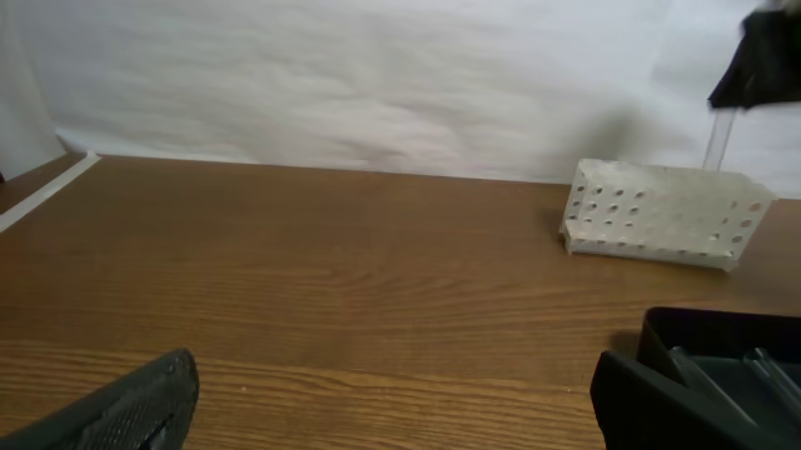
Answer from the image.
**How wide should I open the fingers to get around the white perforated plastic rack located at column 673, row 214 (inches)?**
4.1 in wide.

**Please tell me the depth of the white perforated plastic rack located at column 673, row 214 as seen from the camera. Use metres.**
Estimated at 0.436 m.

